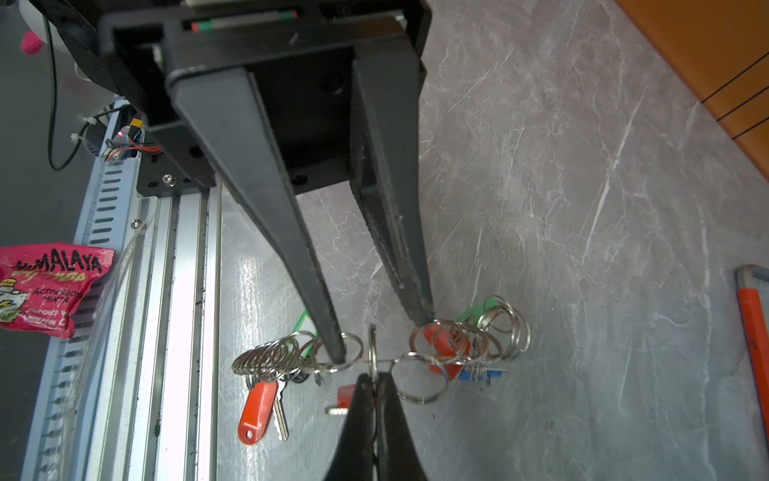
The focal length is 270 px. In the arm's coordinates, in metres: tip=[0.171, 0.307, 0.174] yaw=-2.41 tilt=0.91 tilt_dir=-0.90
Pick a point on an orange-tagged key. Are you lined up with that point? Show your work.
Orange-tagged key: at (252, 426)
Going straight down, the gripper lands at: (358, 375)
Error right in the picture ≈ -0.083 m
Error up in the picture ≈ -0.033 m
Picture right, in the arm's axes = (cos(yaw), sin(yaw)) = (cos(-2.41), sin(-2.41)) = (-0.744, -0.668)
Picture up, in the arm's axes = (-sin(yaw), cos(yaw)) = (0.668, -0.744)
Move = error right · picture right + error up · picture up = -0.083 · (-0.744, -0.668) + (-0.033) · (0.668, -0.744) = (0.040, 0.080) m
New position = tip + move = (0.171, 0.307) + (0.040, 0.080) = (0.211, 0.387) m
Length of the move = √(0.040² + 0.080²) = 0.089 m
Lined up (within 0.02 m)? 0.089 ≥ 0.02, so no
